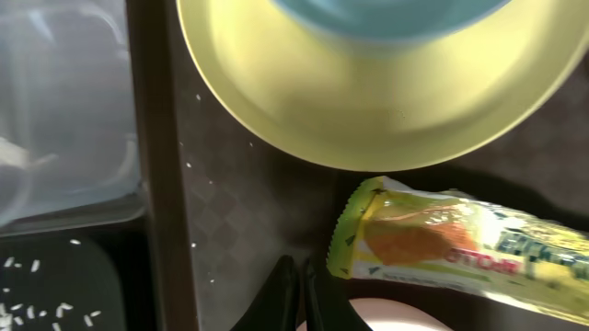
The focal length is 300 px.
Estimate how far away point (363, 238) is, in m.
0.143
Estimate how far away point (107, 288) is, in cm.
17.1
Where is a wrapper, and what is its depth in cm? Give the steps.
Position in the image: (443, 239)
Edges: (458, 289), (475, 200)
Size in pixels = sqrt((475 - 458)**2 + (289 - 200)**2) = 91 px
Real size ~ 4.1 cm
Distance = focal length * real size / size in pixels = 300 * 4.1 / 91 = 13.5 cm
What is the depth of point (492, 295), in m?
0.130
